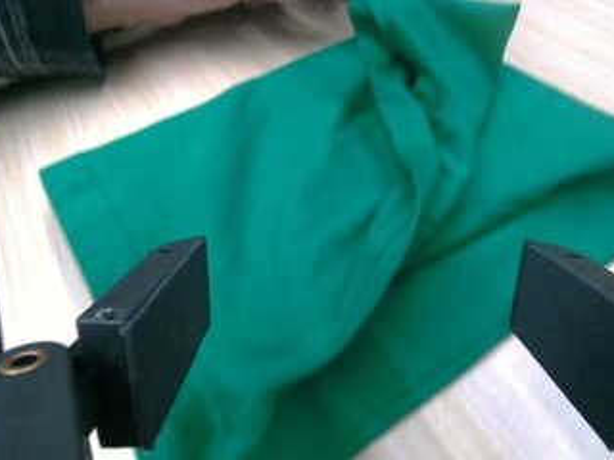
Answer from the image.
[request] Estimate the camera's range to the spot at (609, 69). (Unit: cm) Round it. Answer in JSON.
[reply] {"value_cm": 21}
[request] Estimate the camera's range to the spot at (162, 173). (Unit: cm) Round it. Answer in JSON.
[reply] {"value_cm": 20}
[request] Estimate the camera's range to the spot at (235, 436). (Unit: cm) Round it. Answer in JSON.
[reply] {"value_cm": 13}
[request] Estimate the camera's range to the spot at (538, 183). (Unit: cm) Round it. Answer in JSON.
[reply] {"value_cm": 17}
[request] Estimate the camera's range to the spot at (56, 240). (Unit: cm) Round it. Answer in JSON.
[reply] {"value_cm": 20}
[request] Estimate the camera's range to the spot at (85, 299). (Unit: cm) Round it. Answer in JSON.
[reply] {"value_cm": 18}
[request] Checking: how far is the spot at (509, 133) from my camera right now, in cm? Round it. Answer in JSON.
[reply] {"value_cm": 19}
